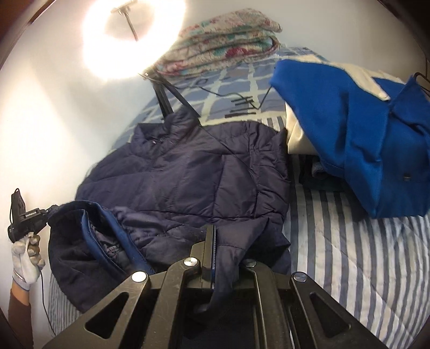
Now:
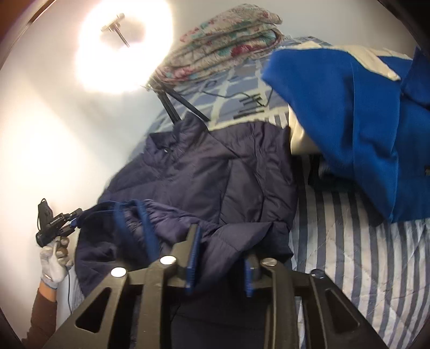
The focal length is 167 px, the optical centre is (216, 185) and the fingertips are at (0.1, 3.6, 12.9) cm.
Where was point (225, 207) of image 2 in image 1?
[219, 198]
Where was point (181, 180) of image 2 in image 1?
[175, 170]
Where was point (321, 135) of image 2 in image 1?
[319, 139]
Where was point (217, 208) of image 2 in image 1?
[211, 199]
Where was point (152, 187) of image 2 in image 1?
[139, 177]
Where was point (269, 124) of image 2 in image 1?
[264, 126]
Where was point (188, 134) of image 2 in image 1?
[181, 127]
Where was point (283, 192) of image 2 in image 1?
[278, 187]
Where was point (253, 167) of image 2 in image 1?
[246, 163]
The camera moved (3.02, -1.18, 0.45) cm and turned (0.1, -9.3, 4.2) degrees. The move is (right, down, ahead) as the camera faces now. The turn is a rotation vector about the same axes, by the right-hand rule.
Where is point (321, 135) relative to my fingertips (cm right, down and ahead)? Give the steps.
Same point in image 1: (319, 139)
Lens distortion: too large to triangulate
Depth ≈ 11.1 cm
Right of the camera ≈ 8.4 cm
Down from the camera ≈ -4.0 cm
Offset = (right, down, depth) - fingertips = (8.4, -4.0, 11.1) - (0.1, 3.6, 12.9) = (8.3, -7.6, -1.8) cm
Would the fingertips close on that exact spot? no
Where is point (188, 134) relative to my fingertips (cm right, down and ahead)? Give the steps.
Same point in image 1: (181, 127)
Lens distortion: too large to triangulate
Depth ≈ 33.8 cm
Right of the camera ≈ -5.9 cm
Down from the camera ≈ -10.8 cm
Offset = (right, down, depth) - fingertips = (-5.9, -10.8, 33.8) - (0.1, 3.6, 12.9) = (-6.0, -14.4, 20.9) cm
Would the fingertips close on that exact spot? no
